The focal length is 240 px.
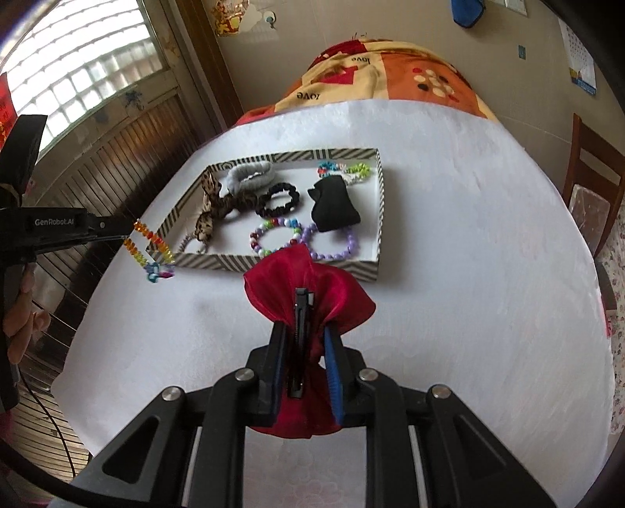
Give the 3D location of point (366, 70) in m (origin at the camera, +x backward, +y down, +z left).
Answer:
(-0.426, -0.484, -0.158)

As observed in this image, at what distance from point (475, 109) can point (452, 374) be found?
0.56 meters

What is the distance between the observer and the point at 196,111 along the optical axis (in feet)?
2.06

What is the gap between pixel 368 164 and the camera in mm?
354

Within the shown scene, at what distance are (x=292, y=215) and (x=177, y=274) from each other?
0.18m

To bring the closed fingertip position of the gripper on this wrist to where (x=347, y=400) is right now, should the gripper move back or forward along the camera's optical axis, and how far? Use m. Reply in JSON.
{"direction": "back", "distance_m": 0.060}

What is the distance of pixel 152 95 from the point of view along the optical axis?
0.45m

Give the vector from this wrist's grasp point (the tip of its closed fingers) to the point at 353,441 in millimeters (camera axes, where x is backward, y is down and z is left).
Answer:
(-26, 107, -41)

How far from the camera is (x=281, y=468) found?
150mm

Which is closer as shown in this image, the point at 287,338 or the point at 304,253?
the point at 287,338

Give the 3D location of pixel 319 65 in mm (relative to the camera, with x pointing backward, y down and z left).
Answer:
(-503, -574, -49)

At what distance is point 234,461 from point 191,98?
888 mm

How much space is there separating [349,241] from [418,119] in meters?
0.31

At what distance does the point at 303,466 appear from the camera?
0.488ft

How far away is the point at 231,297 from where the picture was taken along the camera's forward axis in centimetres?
26.7

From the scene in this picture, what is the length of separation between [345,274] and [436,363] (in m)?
0.13

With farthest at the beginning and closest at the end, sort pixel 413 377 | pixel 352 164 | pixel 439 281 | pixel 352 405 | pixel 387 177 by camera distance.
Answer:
pixel 352 164
pixel 387 177
pixel 439 281
pixel 413 377
pixel 352 405

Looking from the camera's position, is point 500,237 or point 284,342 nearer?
point 284,342

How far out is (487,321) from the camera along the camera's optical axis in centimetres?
18.2

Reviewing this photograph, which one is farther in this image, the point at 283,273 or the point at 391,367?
the point at 391,367

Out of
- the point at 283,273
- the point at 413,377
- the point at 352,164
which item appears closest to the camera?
the point at 283,273

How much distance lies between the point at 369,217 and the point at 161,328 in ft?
0.99

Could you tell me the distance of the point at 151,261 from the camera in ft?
1.13

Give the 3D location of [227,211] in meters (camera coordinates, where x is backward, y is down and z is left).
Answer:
(-0.339, -0.083, 0.112)

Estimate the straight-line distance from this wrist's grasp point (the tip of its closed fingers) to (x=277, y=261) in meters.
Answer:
0.04

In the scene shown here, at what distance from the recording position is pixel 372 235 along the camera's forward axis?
273 millimetres

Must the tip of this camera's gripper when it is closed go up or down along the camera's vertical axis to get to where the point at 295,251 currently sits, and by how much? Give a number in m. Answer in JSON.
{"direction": "up", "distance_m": 0.046}
